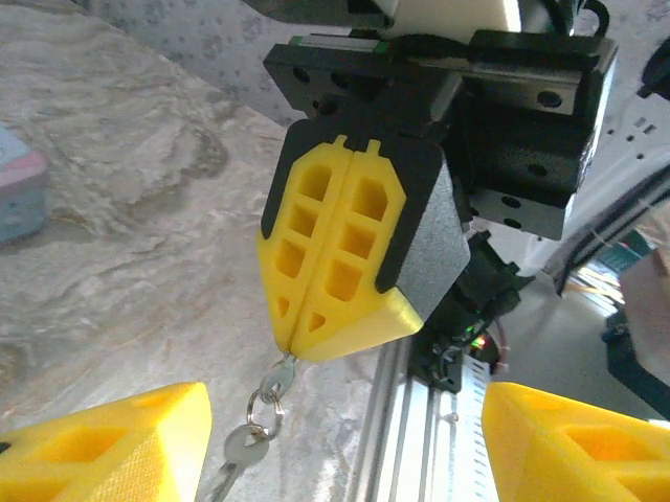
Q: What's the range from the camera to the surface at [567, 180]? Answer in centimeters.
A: 11.9 cm from the camera.
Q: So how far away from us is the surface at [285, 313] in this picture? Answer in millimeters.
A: It's roughly 123 mm from the lens.
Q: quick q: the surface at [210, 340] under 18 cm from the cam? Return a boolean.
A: false
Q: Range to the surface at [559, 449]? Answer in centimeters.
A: Somewhere near 6.3 cm.
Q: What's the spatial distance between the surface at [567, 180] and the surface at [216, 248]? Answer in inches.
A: approx 16.0 in
